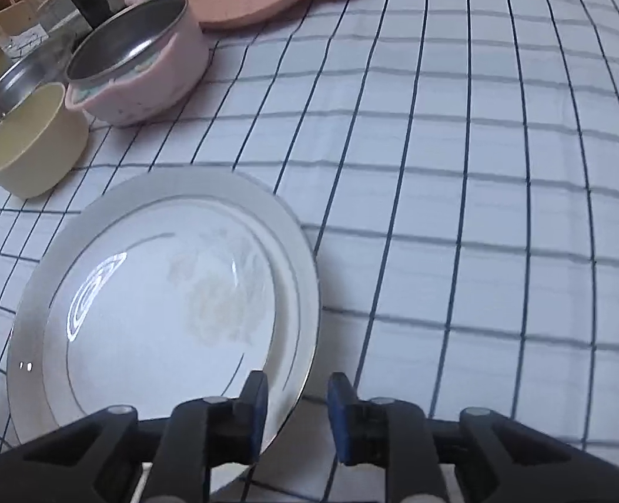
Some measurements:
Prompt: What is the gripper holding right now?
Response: The gripper isn't holding anything; its jaws are open and empty.

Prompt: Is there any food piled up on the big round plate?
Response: No, there is no food piled on the plate.

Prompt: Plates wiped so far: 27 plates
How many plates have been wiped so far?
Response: So far, 27 plates have been wiped.

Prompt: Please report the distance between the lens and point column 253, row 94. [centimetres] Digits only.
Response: 32.7

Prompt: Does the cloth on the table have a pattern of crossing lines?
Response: Yes, it does.

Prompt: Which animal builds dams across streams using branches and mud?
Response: The beaver.

